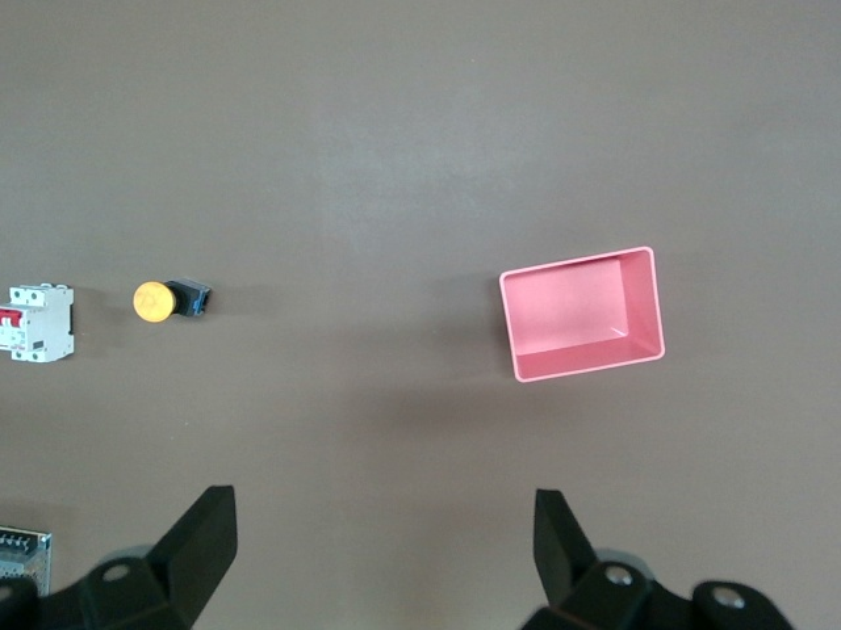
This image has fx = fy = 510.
- What direction, left or right, puts the gripper in line with the pink plastic bin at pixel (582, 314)?
- Should be right.
- What's the straight-line gap from fingertip to the yellow button (cm)?
- I'd put it at 41.0 cm.
- Relative to the claw's center line in the wrist camera, how far up or down is the pink plastic bin (cm)?
- Move 1.8 cm up.
- How much approach distance remains between the fingertips and the pink plastic bin (cm)?
- Something like 38.4 cm.
